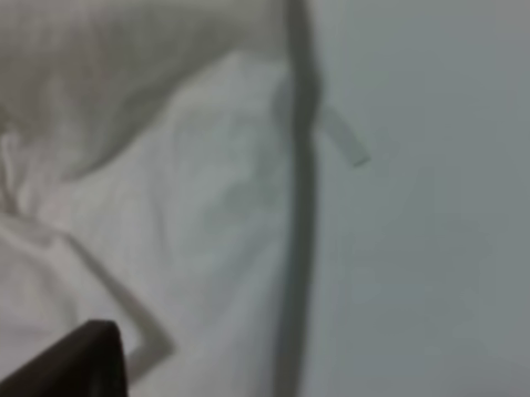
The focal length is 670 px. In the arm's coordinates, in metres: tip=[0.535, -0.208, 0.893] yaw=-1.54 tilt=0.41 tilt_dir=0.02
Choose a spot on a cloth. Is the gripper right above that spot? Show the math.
Cloth: at (121, 152)
Where the gripper would land: (361, 281)
Gap right in the picture ≈ -0.096 m
Gap up in the picture ≈ 0.053 m
Picture right, in the arm's axes = (cos(yaw), sin(yaw)) = (cos(-1.54), sin(-1.54)) = (0.031, -1.000)
Picture up, in the arm's axes = (-sin(yaw), cos(yaw)) = (1.000, 0.031)
Move = gap right × picture right + gap up × picture up = -0.096 × (0.031, -1.000) + 0.053 × (1.000, 0.031) = (0.050, 0.098) m
Goal = tip + move = (0.535, -0.208) + (0.050, 0.098) = (0.585, -0.110) m
Length of the move = √(0.050² + 0.098²) = 0.110 m
Lined up (within 0.02 m)? 0.110 ≥ 0.02, so no
